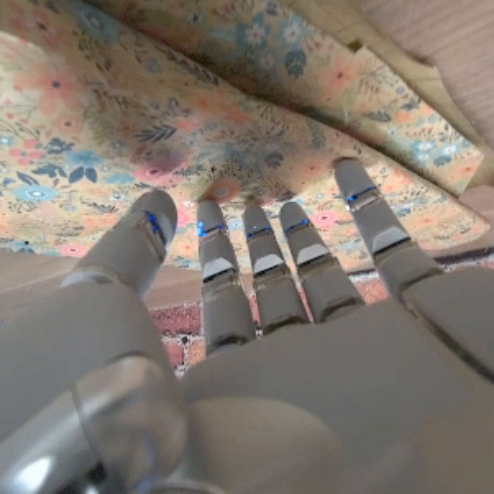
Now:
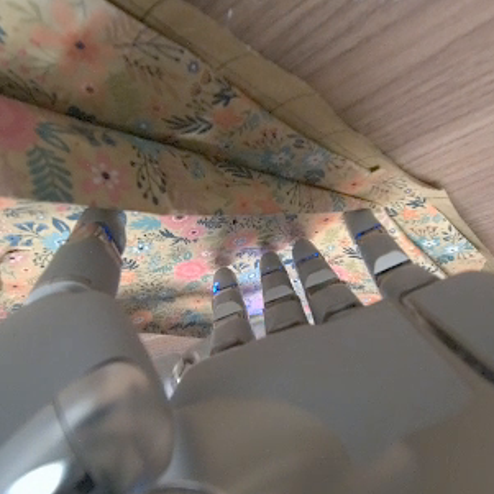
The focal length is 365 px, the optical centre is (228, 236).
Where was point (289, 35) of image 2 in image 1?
out of view
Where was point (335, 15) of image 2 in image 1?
out of view
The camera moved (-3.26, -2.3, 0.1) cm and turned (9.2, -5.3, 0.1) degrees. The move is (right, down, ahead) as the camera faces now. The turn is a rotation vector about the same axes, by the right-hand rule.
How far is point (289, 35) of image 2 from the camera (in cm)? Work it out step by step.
Match in image 1: out of view, so can't triangulate
Estimated depth ≈ 10.2 cm
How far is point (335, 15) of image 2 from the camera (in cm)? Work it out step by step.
Match in image 1: out of view, so can't triangulate
Estimated depth ≈ 9.7 cm
